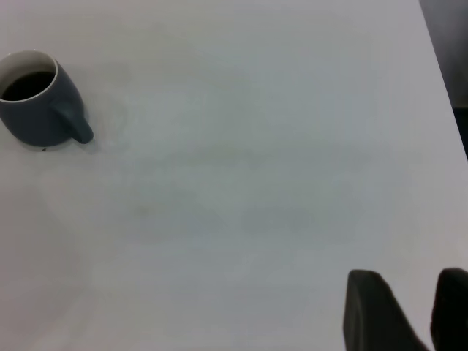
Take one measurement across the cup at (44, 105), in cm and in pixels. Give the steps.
Physical size ~ 11.2 cm
Edges: (40, 52), (48, 146)
Apparent size = sqrt((48 - 40)**2 + (146 - 52)**2) = 94 px
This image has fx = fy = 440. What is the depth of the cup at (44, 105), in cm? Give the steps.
Distance from the camera = focal length * physical size / apparent size = 440 * 11.2 / 94 = 52.4 cm
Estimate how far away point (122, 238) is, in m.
0.50
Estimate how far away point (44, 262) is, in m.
0.48
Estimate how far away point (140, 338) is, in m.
0.45
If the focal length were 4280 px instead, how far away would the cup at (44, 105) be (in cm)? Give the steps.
Distance from the camera = focal length * physical size / apparent size = 4280 * 11.2 / 94 = 510.0 cm
